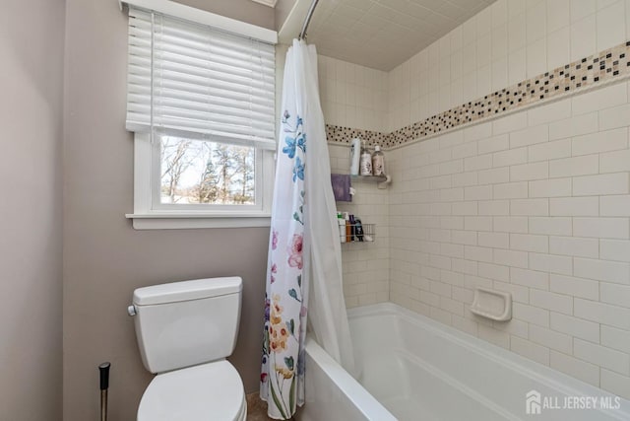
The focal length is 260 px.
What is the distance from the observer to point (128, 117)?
1.29m

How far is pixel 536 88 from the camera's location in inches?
47.9

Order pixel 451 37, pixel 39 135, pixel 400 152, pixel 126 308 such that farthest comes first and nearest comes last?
pixel 400 152 → pixel 451 37 → pixel 126 308 → pixel 39 135

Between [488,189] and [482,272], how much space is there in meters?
0.45

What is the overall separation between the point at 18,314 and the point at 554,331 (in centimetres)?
213

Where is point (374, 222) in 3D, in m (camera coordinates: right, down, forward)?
(0.46, 0.09, 2.04)

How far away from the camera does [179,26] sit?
142 centimetres

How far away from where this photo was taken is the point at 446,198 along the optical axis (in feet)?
5.37

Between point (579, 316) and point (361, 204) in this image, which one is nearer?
point (579, 316)

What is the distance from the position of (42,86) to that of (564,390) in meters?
2.51

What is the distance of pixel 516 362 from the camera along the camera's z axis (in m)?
1.26

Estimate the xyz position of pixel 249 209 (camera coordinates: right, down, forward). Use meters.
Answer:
(-0.41, -0.01, 1.62)

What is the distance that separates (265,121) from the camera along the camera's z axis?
1.60 meters

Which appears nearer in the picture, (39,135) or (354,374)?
(39,135)

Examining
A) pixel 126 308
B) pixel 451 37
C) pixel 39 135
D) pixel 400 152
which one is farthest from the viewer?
pixel 400 152

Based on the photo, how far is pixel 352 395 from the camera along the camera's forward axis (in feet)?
3.34

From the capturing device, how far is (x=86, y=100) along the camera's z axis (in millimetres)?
1249

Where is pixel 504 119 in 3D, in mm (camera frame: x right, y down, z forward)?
(974, -465, 1343)

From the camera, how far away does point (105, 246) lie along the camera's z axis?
1276mm

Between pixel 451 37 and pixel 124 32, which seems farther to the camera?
pixel 451 37

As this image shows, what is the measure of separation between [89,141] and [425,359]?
2219 mm

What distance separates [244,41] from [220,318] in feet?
5.15

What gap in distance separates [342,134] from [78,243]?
5.41ft
